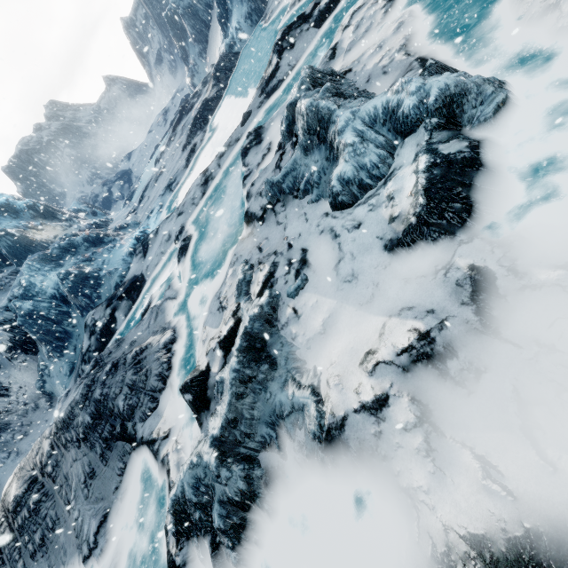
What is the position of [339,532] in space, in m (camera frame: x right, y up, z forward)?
(0.64, -2.88, 3.29)

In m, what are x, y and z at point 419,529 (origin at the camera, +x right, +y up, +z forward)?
(1.27, -2.30, 2.67)

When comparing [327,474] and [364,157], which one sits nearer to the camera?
[327,474]

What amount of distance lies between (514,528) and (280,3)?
29.2 meters

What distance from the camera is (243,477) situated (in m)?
4.03

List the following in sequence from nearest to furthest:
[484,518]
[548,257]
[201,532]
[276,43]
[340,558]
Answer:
[484,518]
[548,257]
[340,558]
[201,532]
[276,43]

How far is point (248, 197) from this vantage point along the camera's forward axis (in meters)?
8.77

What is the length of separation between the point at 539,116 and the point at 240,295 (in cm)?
547

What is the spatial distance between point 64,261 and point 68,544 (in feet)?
61.1

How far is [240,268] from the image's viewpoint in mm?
6766

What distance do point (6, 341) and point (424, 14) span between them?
26.2m

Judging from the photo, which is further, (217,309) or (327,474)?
(217,309)

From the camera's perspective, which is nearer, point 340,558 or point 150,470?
point 340,558

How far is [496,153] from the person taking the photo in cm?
367

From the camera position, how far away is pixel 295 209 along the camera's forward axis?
20.9 ft

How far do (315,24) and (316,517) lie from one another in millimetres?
15279

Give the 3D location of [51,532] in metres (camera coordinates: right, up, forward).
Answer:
(-6.56, -7.01, 7.99)

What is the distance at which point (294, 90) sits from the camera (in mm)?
7105

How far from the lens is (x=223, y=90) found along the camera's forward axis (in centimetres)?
2283

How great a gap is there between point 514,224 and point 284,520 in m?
4.66

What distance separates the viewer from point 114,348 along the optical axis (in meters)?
10.8

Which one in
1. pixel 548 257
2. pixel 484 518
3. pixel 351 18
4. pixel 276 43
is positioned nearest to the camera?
pixel 484 518

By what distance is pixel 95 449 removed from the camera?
7.74m
